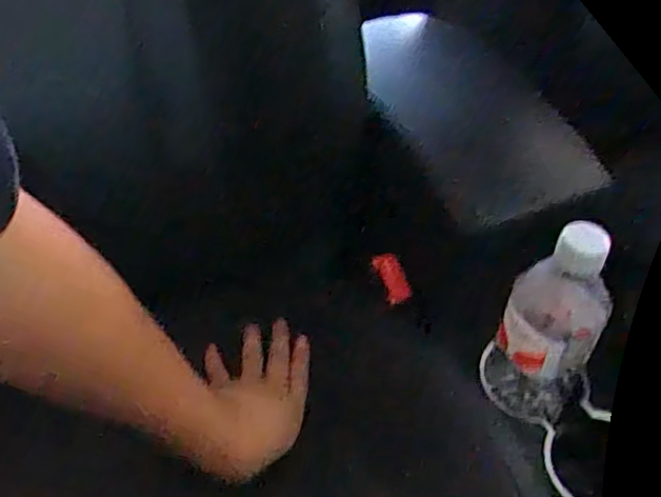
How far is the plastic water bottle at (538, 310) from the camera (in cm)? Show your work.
Edge pixels: (579, 220), (523, 421)
Real size ≈ 16.0 cm
Size in pixels = √((579 - 523)² + (421 - 220)²) = 209 px
Focal length ≈ 660 px
Depth = focal length × real size / size in pixels = 660 × 16.0 / 209 = 50.5 cm
